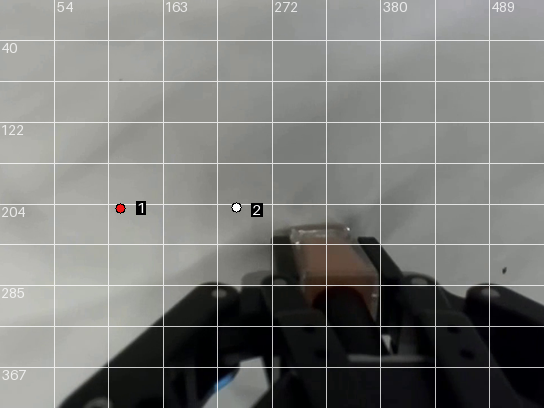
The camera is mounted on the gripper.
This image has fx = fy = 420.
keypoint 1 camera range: 17.1 cm
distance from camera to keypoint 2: 17.6 cm
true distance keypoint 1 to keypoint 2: 4.8 cm
